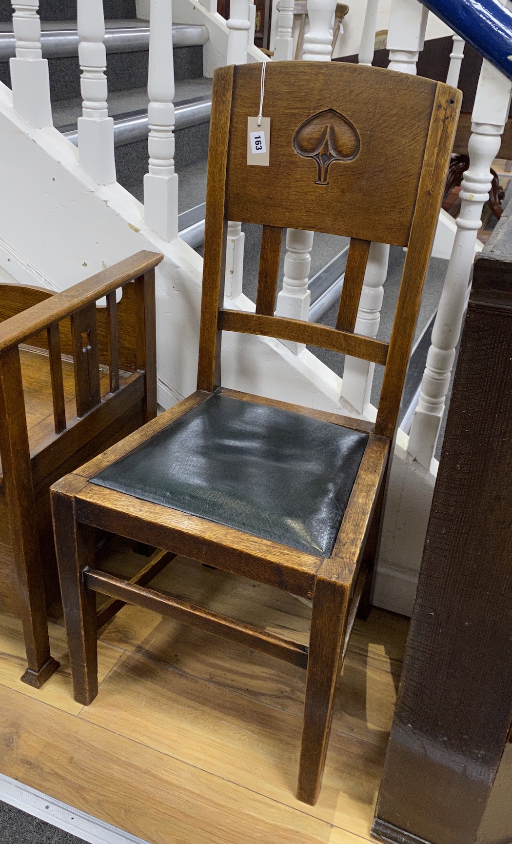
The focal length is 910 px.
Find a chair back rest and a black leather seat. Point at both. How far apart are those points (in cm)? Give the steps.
Chair back rest: at (326, 188), depth ≈ 153.4 cm
Black leather seat: at (248, 472), depth ≈ 145.4 cm
Gap across the image ≈ 49.2 cm
Depth gap = 153.4 − 145.4 = 8.0 cm
Straight-line distance = √(gap across the image² + depth gap²) = √(49.2² + 8.0²) = 49.8 cm
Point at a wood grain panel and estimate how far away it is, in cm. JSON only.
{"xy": [345, 178], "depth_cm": 151.4}
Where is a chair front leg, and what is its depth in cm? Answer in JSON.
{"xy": [75, 588], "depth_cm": 150.5}
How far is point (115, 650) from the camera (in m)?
1.757
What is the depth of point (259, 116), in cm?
152.9
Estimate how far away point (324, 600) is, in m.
1.298
